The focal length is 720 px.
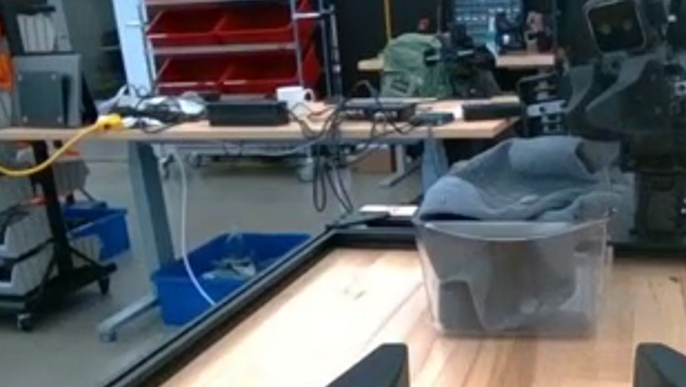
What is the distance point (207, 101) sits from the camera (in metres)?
3.050

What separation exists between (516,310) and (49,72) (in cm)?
271.8

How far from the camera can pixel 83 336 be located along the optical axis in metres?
3.093

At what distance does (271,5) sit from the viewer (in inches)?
208.70

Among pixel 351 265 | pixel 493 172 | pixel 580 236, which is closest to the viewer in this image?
pixel 580 236

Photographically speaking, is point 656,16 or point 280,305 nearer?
point 656,16

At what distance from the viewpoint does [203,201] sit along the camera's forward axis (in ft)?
14.987

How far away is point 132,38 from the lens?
18.749ft

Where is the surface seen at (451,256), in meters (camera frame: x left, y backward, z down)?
(-0.086, -0.553, 0.049)

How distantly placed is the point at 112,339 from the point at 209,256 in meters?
0.592

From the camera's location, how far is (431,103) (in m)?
2.554

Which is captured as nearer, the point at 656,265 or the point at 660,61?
the point at 660,61

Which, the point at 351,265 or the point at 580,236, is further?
the point at 351,265

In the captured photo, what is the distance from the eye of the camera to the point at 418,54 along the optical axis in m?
3.433

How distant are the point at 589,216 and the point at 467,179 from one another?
106 mm

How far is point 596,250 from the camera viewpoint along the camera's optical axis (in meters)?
0.525

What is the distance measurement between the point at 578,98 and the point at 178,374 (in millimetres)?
372

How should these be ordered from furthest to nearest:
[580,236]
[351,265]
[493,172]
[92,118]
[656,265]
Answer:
[92,118] → [351,265] → [656,265] → [493,172] → [580,236]

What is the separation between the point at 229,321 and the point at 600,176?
0.348 meters

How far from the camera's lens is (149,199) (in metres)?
3.312

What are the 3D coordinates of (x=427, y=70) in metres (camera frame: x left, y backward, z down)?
(-0.395, -3.309, -0.556)

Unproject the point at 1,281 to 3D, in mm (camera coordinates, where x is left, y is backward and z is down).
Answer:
(1421, -3272, 382)

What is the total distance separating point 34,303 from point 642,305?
3.104 meters
